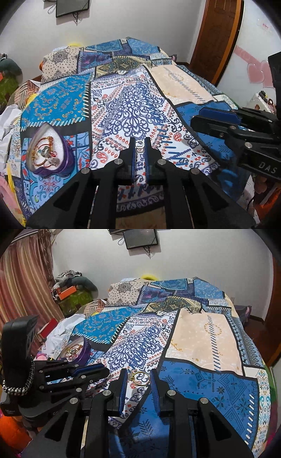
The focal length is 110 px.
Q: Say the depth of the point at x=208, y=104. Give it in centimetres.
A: 21.8 cm.
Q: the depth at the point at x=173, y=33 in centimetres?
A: 135.9 cm.
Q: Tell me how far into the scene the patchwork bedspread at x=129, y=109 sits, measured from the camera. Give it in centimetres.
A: 17.4 cm.
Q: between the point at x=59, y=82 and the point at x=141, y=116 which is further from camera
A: The point at x=59, y=82.
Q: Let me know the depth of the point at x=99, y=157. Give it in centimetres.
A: 12.3 cm.
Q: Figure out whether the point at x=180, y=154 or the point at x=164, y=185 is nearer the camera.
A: The point at x=164, y=185.
